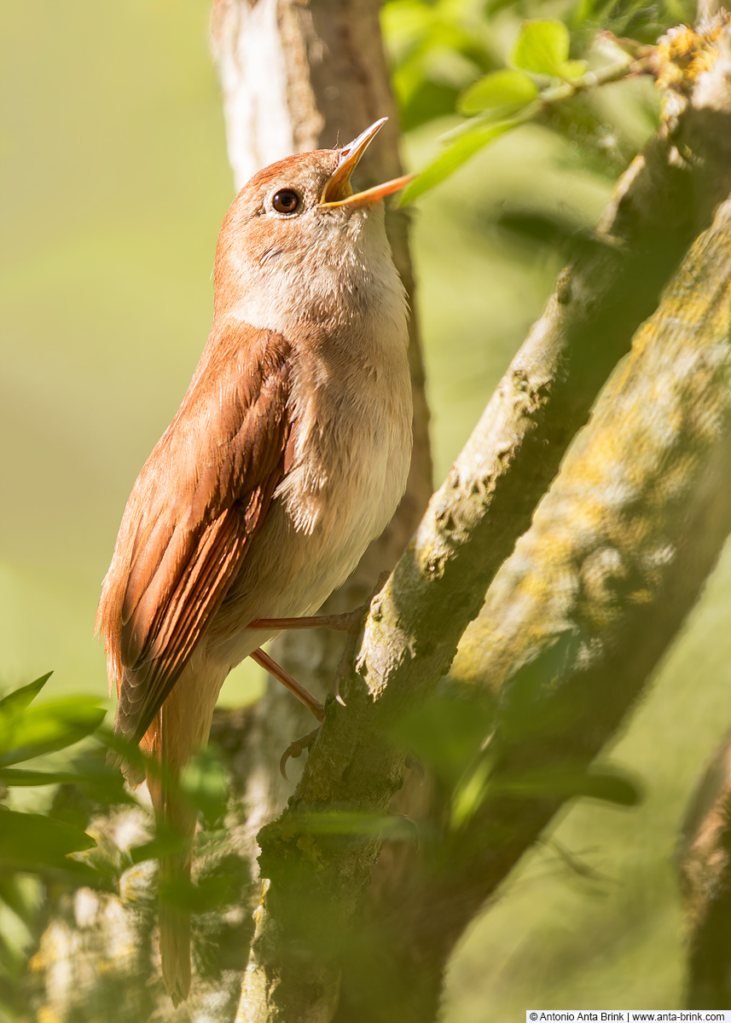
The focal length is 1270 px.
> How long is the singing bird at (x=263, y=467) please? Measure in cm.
16.0cm.
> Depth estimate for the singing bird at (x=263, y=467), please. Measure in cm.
22.0cm.
